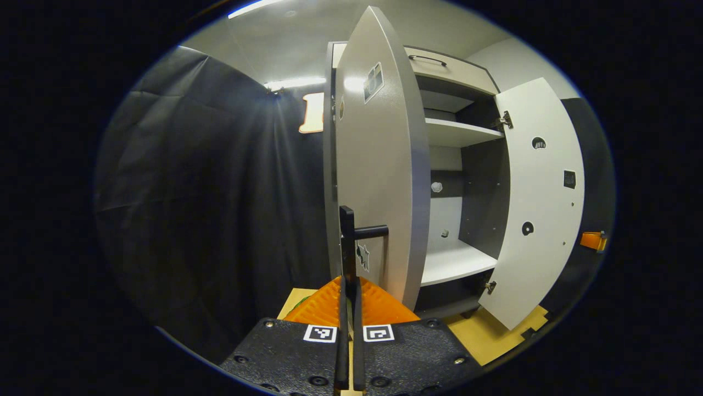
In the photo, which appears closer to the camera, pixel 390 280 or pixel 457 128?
pixel 390 280

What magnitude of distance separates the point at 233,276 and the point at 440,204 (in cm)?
86.4

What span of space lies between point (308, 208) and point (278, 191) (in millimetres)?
182

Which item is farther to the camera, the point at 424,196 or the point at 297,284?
the point at 297,284

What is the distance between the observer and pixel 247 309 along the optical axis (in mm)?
540

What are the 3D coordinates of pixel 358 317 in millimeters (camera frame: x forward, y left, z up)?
(78, -4, -74)

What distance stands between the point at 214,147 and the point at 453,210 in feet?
3.005

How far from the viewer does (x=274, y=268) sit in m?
0.768

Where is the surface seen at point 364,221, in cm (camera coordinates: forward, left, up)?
(18.1, -1.4, -2.5)

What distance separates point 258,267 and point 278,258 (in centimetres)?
12.9

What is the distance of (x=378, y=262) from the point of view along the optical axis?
15.1 cm

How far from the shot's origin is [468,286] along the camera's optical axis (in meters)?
0.497

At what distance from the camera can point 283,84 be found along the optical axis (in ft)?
2.482

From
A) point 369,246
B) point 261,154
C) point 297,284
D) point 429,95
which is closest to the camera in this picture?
point 369,246

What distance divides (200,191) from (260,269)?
0.497 metres

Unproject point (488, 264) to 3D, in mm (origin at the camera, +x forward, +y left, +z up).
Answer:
(374, -413, -220)

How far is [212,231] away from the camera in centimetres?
44.5

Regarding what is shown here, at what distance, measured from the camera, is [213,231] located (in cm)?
45.0

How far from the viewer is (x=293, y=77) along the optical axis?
2.474ft

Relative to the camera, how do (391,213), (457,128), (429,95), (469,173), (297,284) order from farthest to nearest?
(297,284) → (469,173) → (429,95) → (457,128) → (391,213)

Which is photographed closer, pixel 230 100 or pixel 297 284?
pixel 230 100

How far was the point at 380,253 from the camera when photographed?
0.145 metres

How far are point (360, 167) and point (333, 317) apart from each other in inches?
6.26
